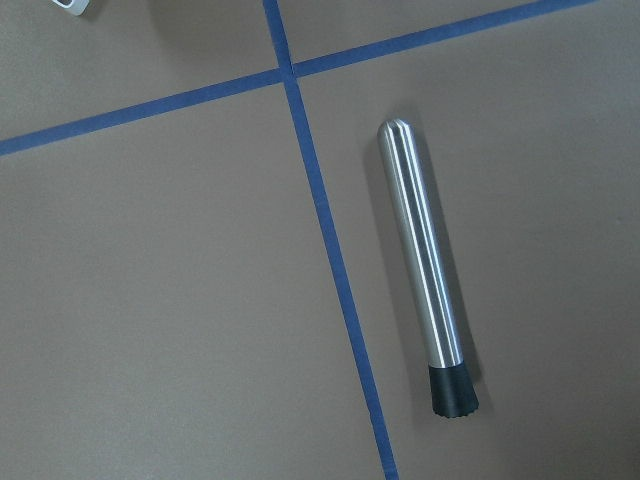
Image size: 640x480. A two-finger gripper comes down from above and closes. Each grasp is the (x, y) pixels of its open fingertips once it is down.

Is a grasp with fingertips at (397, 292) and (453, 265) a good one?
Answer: Yes

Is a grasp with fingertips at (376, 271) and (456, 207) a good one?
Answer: Yes

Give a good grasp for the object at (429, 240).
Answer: [[390, 273], [454, 259]]

